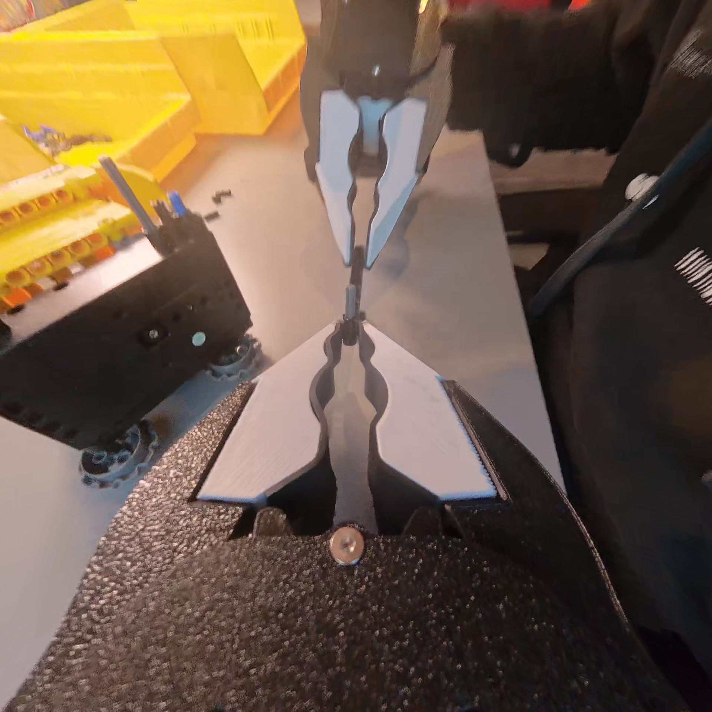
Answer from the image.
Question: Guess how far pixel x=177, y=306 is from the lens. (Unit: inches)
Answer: 6 in

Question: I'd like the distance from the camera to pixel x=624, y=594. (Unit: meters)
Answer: 0.14 m

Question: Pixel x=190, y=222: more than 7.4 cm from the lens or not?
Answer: Yes

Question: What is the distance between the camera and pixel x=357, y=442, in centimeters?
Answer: 18 cm

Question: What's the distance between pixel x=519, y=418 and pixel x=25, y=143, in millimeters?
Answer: 406 mm

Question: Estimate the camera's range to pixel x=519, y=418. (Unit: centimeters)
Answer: 18 cm

